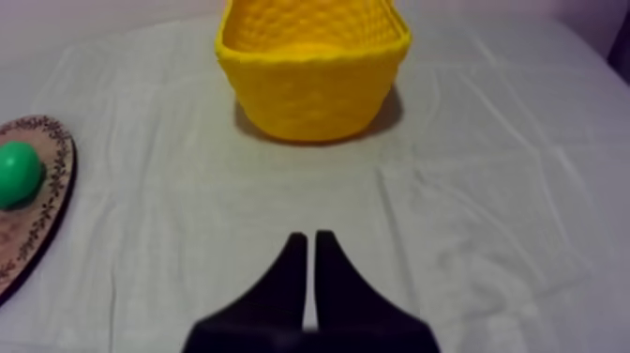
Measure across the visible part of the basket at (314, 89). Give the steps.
Actual span ≈ 15.2 cm
Opposite edges: (224, 71), (397, 71)
Span in pixels = 397 - 224 = 173 px
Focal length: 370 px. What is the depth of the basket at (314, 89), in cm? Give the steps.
Depth = focal length × actual span / span in pixels = 370 × 15.2 / 173 = 32.5 cm
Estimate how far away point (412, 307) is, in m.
0.253
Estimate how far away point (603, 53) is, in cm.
68.5
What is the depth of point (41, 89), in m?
0.440
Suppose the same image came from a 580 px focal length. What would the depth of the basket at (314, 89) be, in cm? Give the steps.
Depth = focal length × actual span / span in pixels = 580 × 15.2 / 173 = 51.0 cm
